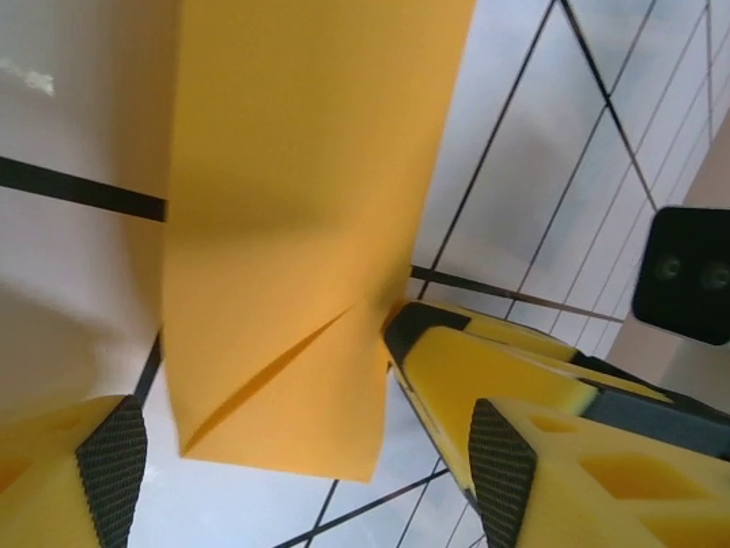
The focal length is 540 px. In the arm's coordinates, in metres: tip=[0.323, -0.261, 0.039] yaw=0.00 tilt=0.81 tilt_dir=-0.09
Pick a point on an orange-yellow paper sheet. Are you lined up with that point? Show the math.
Orange-yellow paper sheet: at (326, 4)
Going straight down, the gripper lands at: (210, 345)
Offset right in the image ≈ 0.033 m
Offset up in the image ≈ 0.062 m
Image right, in the arm's axes = (cos(yaw), sin(yaw)) = (cos(0.00), sin(0.00)) = (1.000, 0.000)
Image up, in the arm's axes = (-sin(yaw), cos(yaw)) = (0.000, 1.000)
Move = offset right * image right + offset up * image up = 0.033 * (1.000, 0.000) + 0.062 * (0.000, 1.000) = (0.033, 0.062) m
Target = tip + move = (0.323, -0.261) + (0.033, 0.062) = (0.356, -0.199) m
Length of the move = sqrt(0.033^2 + 0.062^2) = 0.070 m
Lined up (within 0.02 m)? 0.070 >= 0.02, so no
